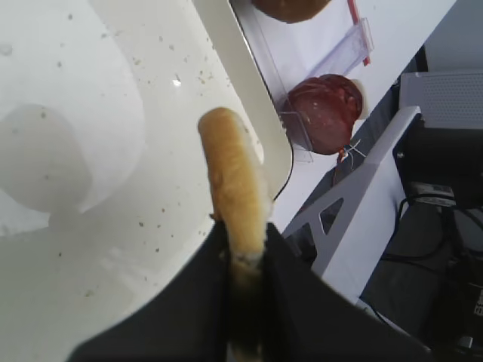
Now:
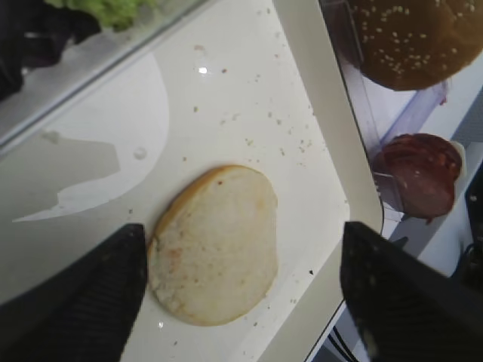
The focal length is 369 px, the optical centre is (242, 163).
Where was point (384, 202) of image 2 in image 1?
[294, 142]
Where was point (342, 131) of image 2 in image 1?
[241, 64]
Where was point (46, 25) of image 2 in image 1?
out of view
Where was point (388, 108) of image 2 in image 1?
[301, 57]
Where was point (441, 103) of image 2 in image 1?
[365, 61]
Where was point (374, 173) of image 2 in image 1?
[280, 112]
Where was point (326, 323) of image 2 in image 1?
hidden
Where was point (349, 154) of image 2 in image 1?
[251, 88]
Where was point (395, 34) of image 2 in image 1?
out of view
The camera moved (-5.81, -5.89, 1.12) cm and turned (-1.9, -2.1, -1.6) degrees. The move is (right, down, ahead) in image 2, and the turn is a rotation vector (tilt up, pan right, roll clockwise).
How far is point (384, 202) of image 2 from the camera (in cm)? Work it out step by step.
In image 1: (294, 142)
Lens distortion: small
Without the rotation = (294, 142) rotated by (1.9, 2.1, 1.6) degrees = (309, 131)
Shift in x = 309 - 384 = -75 px
Pixels from centre = 309 - 242 = 67 px
Depth = (focal length × move right - pixels from centre × move ahead) / shift = (369 × (-5.81) - 67 × 1.12) / (-75) = (-2143.89 - 75.04) / (-75) = -2218.93 / (-75) = 29.6 cm
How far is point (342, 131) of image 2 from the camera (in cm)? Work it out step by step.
In image 1: (241, 64)
Lens distortion: small
Without the rotation = (241, 64) rotated by (1.9, 2.1, 1.6) degrees = (258, 51)
Shift in x = 258 - 342 = -84 px
Pixels from centre = 258 - 242 = 16 px
Depth = (focal length × move right - pixels from centre × move ahead) / shift = (369 × (-5.81) - 16 × 1.12) / (-84) = (-2143.89 - 17.92) / (-84) = -2161.81 / (-84) = 25.7 cm
